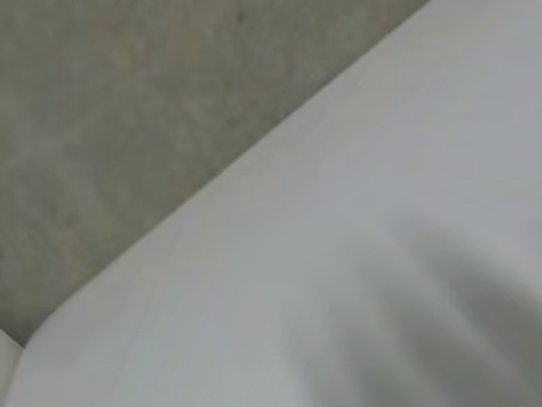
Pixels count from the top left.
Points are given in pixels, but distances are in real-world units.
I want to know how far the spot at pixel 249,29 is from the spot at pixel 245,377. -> It comes to 37.6 cm.
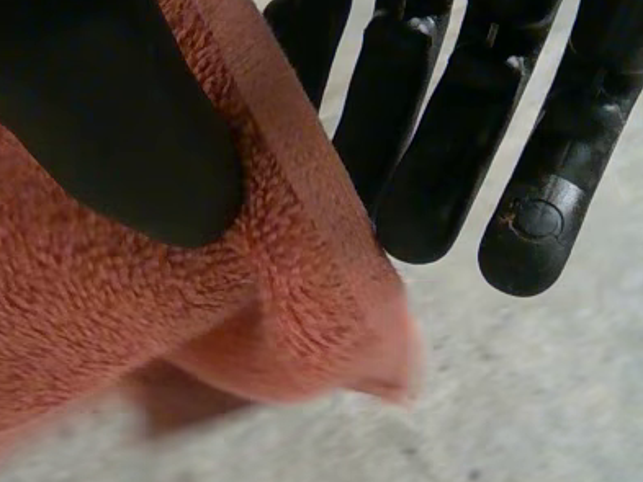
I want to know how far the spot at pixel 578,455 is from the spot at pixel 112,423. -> It comes to 42.3 cm.
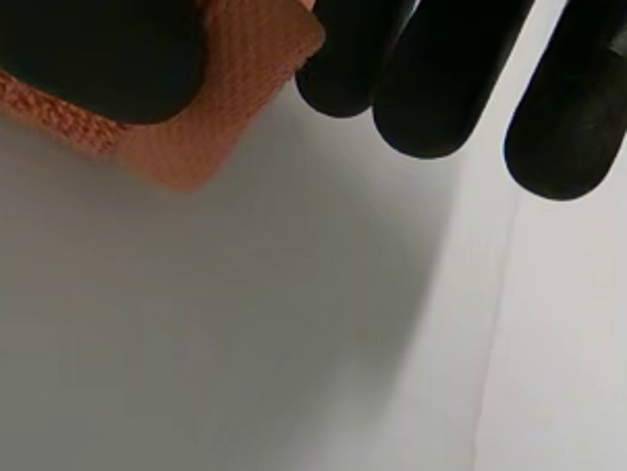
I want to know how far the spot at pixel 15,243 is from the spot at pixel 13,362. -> It comes to 2.0 cm.
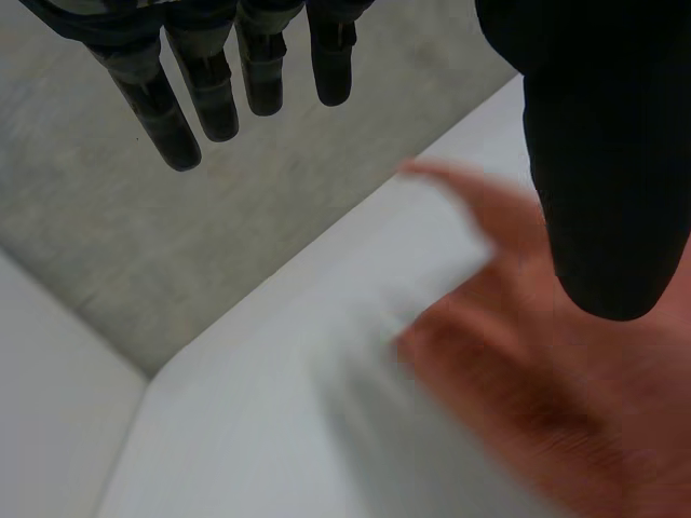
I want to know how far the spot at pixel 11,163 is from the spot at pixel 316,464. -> It comes to 53.6 cm.
